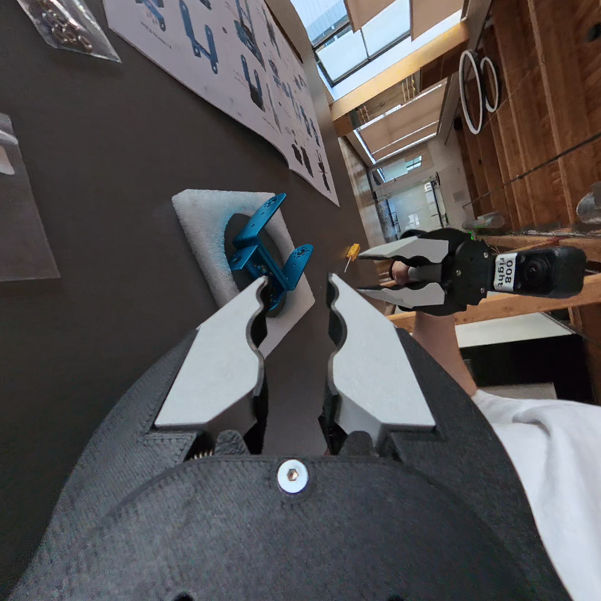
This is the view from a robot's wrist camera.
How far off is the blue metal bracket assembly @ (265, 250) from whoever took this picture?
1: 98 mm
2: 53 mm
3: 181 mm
3: 181 mm
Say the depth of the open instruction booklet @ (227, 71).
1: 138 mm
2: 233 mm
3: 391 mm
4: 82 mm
2: 233 mm
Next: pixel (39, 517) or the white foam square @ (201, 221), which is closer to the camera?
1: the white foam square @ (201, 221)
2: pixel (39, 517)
2: pixel (39, 517)
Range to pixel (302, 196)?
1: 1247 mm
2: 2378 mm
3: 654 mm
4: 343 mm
4: 343 mm
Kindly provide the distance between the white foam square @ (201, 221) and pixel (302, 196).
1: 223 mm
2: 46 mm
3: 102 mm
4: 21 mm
1: 223 mm
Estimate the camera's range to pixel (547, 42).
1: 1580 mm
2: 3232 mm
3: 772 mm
2: 3232 mm
